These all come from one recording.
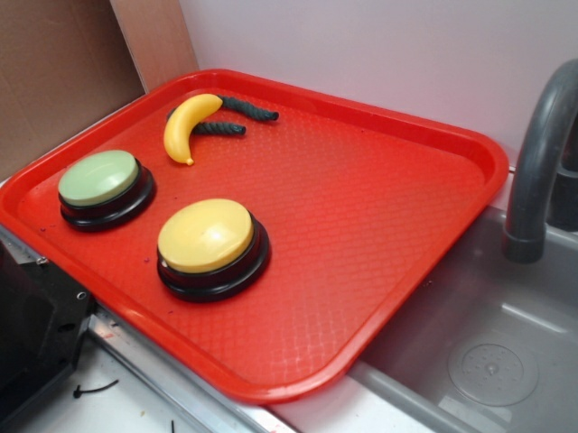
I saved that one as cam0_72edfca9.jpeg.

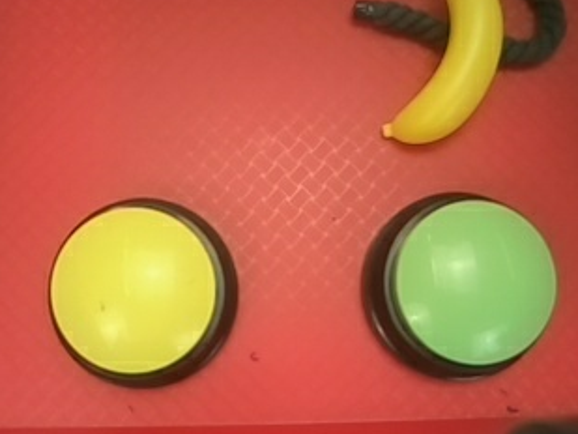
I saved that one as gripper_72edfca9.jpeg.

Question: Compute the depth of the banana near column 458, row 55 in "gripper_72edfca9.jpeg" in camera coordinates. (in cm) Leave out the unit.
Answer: 29.3

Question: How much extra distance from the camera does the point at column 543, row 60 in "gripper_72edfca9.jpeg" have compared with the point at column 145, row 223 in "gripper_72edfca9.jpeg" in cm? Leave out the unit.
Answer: 5.8

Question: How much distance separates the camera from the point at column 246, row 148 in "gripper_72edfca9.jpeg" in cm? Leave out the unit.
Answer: 31.1

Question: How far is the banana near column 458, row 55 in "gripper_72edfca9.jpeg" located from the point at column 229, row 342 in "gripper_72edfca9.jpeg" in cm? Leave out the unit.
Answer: 17.1

